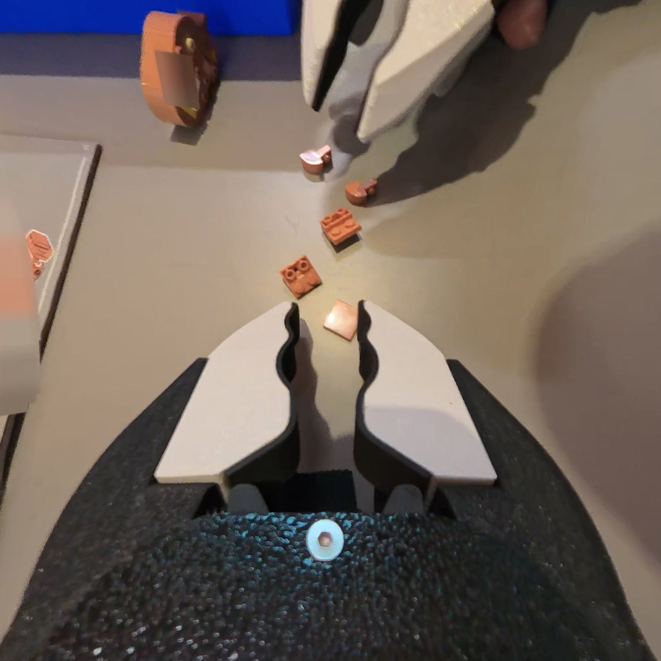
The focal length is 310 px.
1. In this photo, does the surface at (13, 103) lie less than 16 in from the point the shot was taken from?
yes
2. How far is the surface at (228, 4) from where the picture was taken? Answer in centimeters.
17.3
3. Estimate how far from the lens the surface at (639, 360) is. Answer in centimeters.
14.7
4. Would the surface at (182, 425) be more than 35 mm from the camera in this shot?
yes
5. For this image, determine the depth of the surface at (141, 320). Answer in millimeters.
163
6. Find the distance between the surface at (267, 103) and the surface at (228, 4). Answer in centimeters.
5.4
